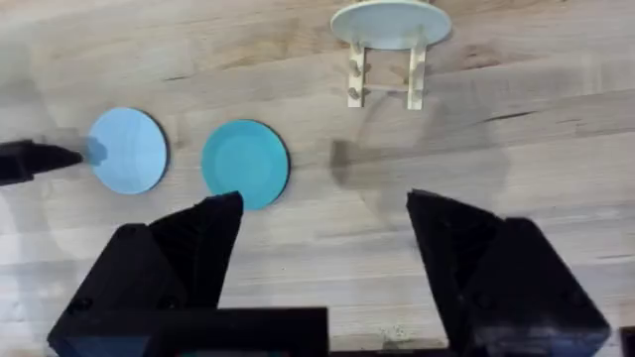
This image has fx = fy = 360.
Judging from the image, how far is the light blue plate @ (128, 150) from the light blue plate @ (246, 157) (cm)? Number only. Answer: 16.9
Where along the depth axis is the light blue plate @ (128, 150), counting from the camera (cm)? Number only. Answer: 48.9
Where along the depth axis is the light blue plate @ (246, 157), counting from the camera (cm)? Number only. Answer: 45.9
